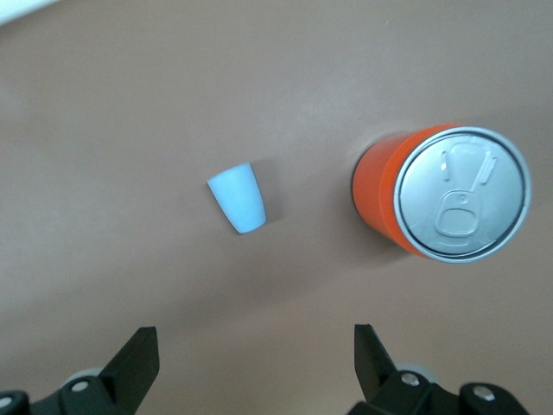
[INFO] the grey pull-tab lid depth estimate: 40 centimetres
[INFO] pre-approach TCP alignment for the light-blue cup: left by 6 centimetres and up by 5 centimetres
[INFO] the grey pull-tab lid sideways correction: right by 23 centimetres
